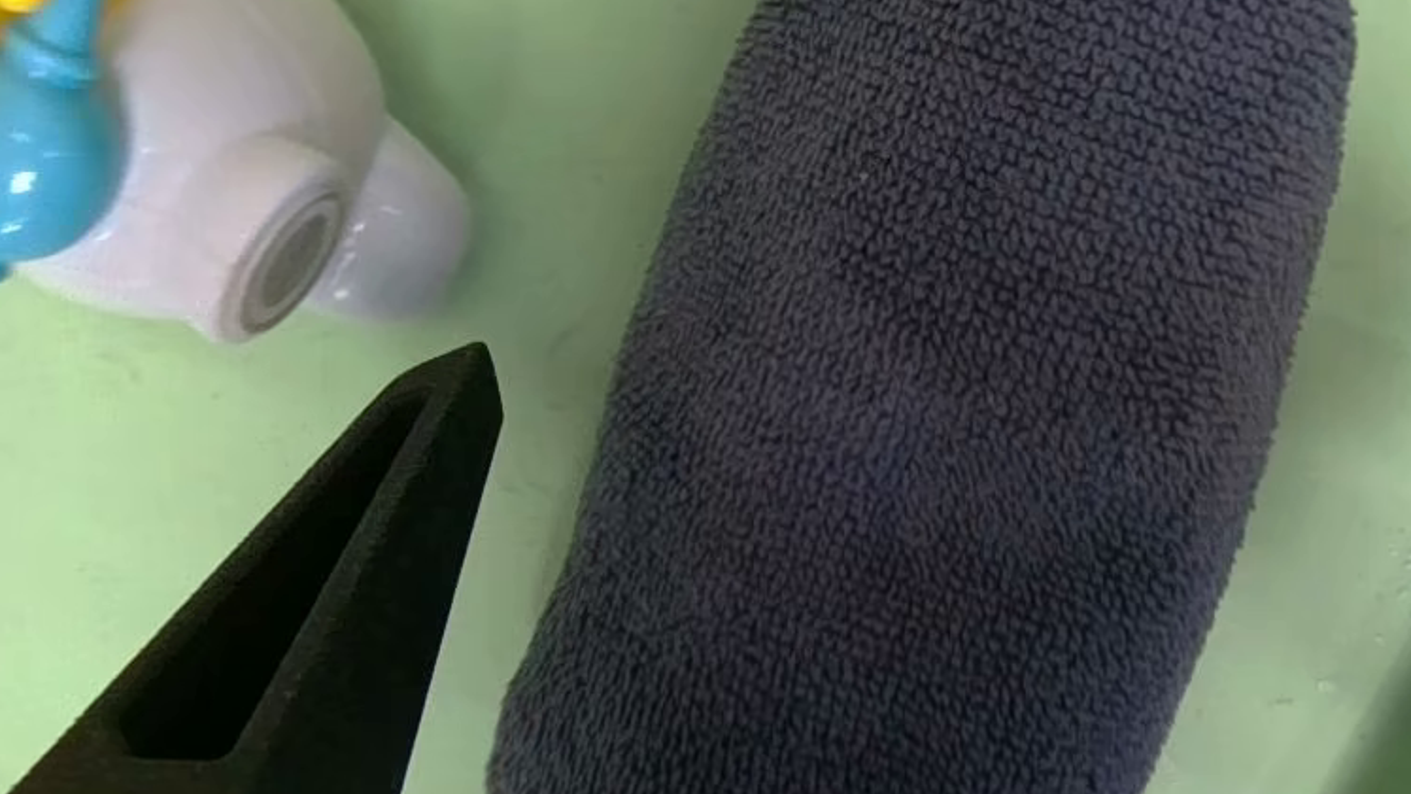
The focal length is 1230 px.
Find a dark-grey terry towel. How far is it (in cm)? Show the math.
Position in the image: (849, 685)
Edges: (636, 313), (1241, 523)
Apparent span = √((1241 − 636)² + (523 − 313)²) = 640 px
Real span ≈ 6.1 cm
Depth = focal length × real span ÷ apparent span = 1230 × 6.1 ÷ 640 = 11.7 cm
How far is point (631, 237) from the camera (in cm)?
15.2
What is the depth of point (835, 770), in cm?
11.1
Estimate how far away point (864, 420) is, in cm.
10.6
